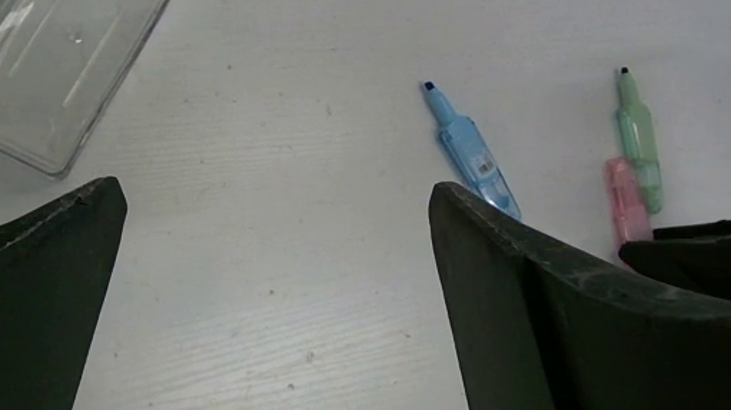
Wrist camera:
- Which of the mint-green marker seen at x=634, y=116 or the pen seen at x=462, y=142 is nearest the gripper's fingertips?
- The pen
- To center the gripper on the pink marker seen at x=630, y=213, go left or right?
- Right
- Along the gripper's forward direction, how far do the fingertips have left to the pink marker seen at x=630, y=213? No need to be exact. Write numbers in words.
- Fourteen centimetres
